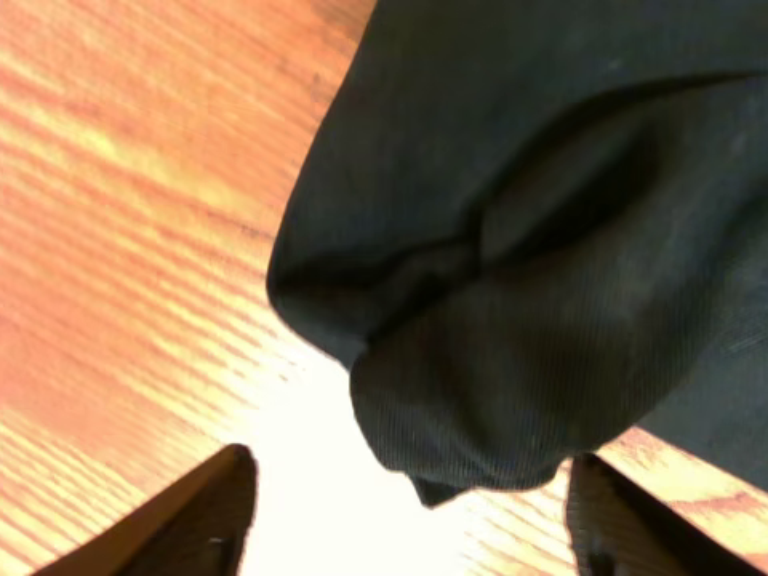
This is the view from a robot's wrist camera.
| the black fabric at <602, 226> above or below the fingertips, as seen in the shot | Above |
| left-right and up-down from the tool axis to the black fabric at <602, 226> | Right 0.04 m, up 0.03 m |
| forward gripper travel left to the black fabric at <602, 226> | 0.04 m |
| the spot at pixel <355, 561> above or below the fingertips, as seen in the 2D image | Below |
